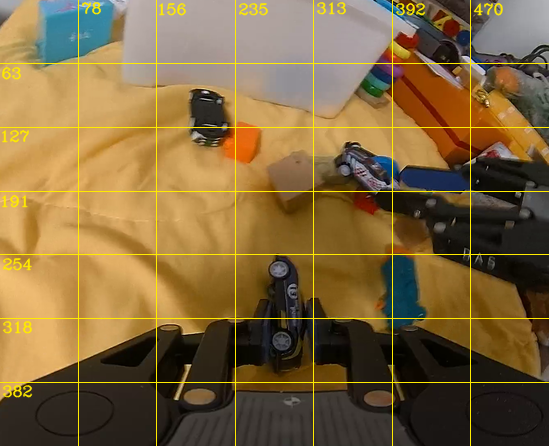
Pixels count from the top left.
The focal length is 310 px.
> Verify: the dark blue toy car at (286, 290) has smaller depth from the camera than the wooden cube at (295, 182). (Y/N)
Y
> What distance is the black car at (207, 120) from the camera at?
Approximately 22.5 centimeters
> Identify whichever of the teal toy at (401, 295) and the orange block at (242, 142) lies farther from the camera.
The orange block
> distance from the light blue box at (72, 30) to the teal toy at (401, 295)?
Approximately 39.3 centimeters
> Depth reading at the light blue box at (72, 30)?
Approximately 21.9 centimeters
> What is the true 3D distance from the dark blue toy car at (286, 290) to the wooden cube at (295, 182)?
Approximately 8.0 centimeters
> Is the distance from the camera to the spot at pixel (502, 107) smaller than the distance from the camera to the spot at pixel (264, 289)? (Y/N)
N
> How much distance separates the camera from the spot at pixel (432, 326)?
Approximately 20.0 centimeters
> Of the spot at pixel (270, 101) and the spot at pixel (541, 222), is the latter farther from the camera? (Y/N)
N
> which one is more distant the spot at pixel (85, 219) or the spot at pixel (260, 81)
The spot at pixel (260, 81)
